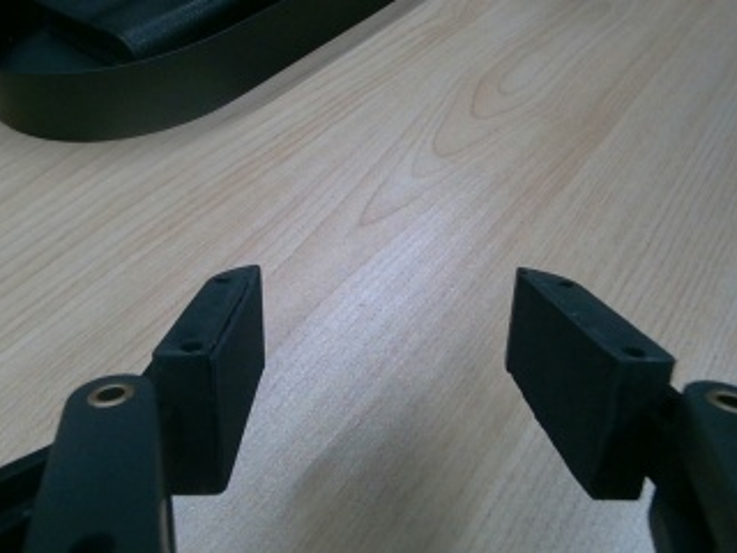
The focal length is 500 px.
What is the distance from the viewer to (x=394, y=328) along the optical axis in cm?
14.5

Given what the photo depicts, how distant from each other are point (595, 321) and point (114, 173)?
0.181m

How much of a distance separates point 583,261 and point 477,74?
0.361 ft

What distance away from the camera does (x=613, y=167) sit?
187mm

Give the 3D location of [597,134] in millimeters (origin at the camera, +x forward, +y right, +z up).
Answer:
(198, 89, 55)

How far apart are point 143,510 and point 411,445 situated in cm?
8.5

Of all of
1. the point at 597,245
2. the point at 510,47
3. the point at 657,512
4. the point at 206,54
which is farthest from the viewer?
the point at 510,47

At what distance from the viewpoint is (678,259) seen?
16.0cm

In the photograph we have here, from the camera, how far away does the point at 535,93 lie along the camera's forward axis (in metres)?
0.217

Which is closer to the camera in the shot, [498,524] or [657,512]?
[657,512]

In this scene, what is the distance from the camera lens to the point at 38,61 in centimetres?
24.4

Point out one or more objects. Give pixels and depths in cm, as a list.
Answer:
- tray wall (137, 104): 19.4 cm

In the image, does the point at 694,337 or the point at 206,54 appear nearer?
the point at 694,337

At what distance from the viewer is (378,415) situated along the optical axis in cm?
12.9

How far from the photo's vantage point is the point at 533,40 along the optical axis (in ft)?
0.801

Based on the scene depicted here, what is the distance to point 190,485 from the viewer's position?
72mm

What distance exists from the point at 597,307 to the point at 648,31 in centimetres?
22.7

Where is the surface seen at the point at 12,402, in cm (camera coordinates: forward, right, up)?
(13.1, -9.8, -3.5)
